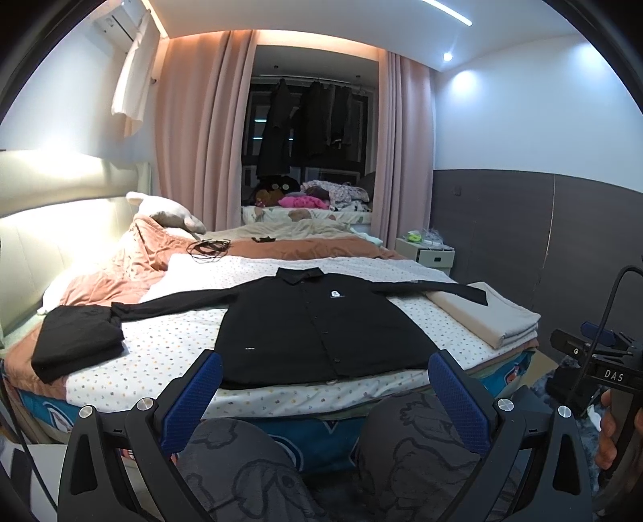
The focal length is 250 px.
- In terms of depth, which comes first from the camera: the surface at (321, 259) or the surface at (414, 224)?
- The surface at (321, 259)
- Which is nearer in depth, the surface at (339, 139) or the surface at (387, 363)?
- The surface at (387, 363)
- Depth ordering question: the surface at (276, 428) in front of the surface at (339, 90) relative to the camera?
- Yes
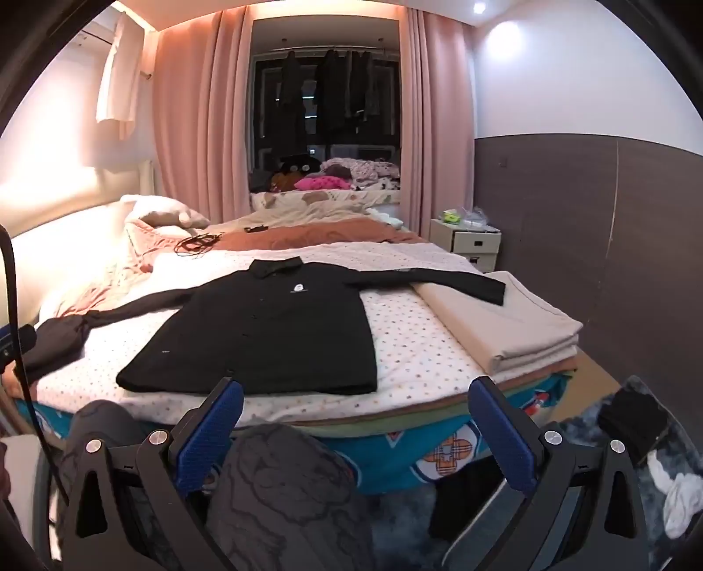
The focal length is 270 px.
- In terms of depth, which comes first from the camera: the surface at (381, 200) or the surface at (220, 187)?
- The surface at (220, 187)
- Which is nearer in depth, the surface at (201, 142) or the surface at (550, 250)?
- The surface at (550, 250)
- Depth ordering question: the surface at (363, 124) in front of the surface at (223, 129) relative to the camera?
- No
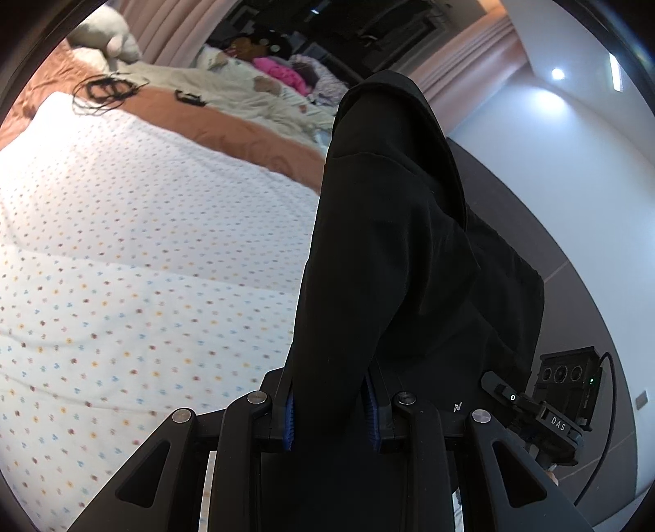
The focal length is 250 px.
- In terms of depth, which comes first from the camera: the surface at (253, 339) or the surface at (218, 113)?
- The surface at (253, 339)
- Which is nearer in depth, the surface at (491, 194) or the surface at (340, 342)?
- The surface at (340, 342)
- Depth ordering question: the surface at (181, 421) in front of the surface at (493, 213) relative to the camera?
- Yes
